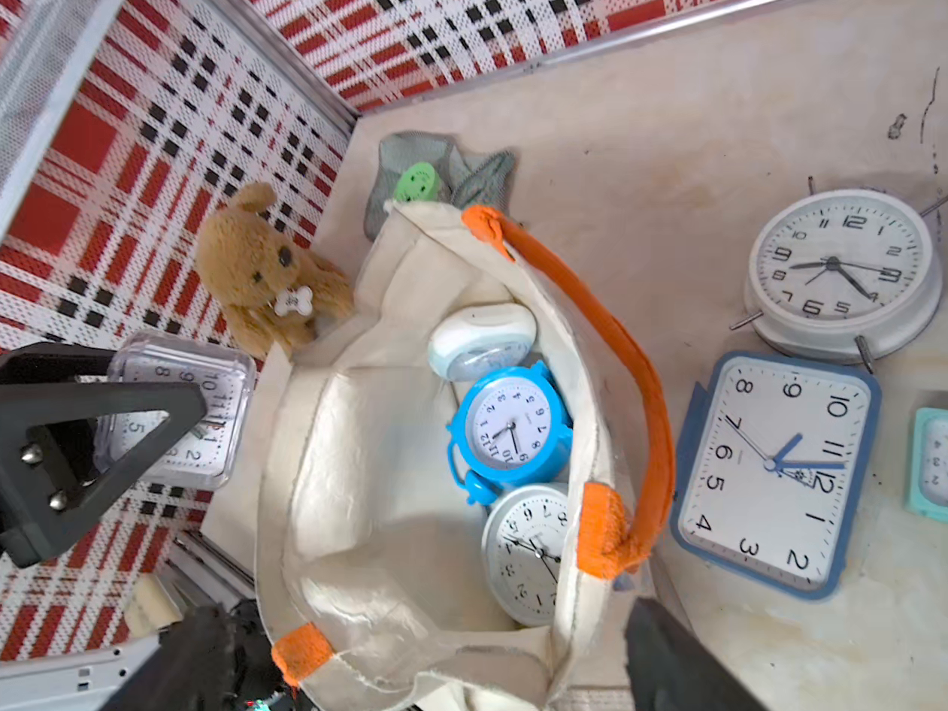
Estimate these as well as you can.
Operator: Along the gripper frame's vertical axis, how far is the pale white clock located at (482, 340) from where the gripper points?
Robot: The gripper's vertical error to the pale white clock located at (482, 340), expressed in its own frame, is 4.3 inches down.
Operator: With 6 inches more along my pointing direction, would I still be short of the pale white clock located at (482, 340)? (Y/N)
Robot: Y.
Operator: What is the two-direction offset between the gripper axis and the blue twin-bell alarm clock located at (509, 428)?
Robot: Go 3.4 inches to the right and 7.2 inches down.
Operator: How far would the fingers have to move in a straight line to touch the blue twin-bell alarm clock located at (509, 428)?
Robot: I'd put it at 15.5 inches.
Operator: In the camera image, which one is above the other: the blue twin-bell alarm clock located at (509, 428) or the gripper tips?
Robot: The blue twin-bell alarm clock located at (509, 428) appears above the gripper tips in the camera image.
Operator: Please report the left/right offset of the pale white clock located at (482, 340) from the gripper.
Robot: About 2.3 inches to the right.
